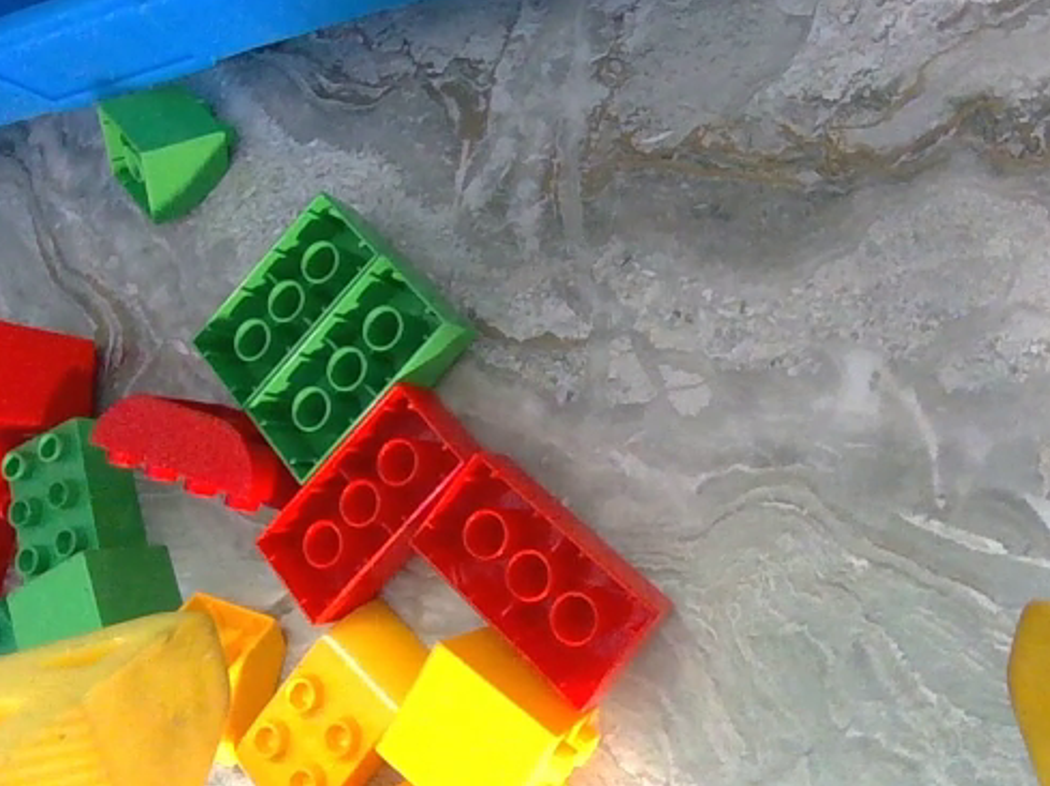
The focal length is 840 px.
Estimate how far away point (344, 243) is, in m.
0.263
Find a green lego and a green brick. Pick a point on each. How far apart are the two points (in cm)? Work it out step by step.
Green lego: pixel (166, 142), depth ≈ 27.6 cm
Green brick: pixel (95, 589), depth ≈ 24.4 cm
Offset in the image plane ≈ 13.8 cm
Depth offset = 27.6 - 24.4 = 3.2 cm
Straight-line distance = sqrt(offset in the image plane^2 + depth offset^2) = sqrt(13.8^2 + 3.2^2) = 14.2 cm
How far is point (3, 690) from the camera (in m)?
0.072
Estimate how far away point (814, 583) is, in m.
0.214
